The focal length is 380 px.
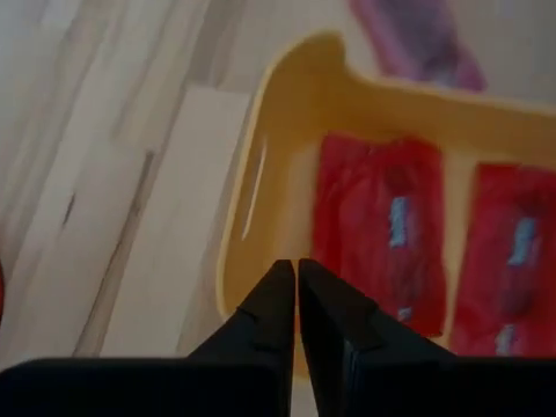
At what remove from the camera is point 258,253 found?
200 millimetres

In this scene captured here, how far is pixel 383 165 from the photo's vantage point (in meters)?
0.21

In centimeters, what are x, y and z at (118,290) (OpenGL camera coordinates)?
(-9.5, -4.9, -21.7)

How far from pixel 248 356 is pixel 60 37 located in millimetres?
281

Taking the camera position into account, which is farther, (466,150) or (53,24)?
(53,24)

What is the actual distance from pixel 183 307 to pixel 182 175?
0.08 meters

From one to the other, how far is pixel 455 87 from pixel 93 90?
0.23 metres

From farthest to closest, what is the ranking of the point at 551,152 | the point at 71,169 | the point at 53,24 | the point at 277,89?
the point at 53,24 > the point at 71,169 > the point at 551,152 > the point at 277,89

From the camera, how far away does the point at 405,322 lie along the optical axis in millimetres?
194

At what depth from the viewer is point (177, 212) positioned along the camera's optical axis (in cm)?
22.6

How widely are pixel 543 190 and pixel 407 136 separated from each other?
8.1cm

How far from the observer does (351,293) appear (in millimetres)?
82

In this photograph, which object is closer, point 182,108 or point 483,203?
point 483,203

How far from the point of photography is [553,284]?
0.687ft

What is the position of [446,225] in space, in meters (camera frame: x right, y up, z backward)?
(0.096, -0.010, -0.219)

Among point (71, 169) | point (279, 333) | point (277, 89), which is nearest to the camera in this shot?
point (279, 333)

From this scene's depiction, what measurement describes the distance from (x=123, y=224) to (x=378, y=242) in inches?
5.88

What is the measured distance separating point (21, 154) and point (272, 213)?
6.68 inches

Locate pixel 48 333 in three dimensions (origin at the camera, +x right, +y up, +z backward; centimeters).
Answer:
(-13.6, -7.4, -21.2)

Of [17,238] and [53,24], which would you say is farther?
[53,24]

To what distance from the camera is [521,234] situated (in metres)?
0.21

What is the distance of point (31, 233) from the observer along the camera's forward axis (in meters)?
0.22

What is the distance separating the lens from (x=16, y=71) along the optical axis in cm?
24.6
